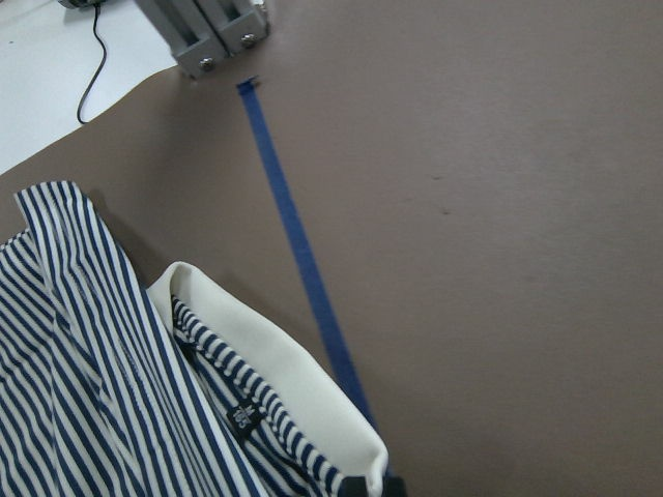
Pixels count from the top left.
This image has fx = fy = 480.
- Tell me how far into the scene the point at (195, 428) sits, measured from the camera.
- Its depth is about 19.4 cm.
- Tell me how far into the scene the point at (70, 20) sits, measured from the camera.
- Its depth is about 69.1 cm.
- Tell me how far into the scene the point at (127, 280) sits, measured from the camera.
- Its depth is about 24.5 cm.
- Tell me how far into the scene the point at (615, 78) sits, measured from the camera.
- Its depth is about 23.4 cm.
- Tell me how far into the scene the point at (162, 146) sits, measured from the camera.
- Its depth is about 32.9 cm.
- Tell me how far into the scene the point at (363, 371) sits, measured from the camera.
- Its depth is about 21.4 cm.
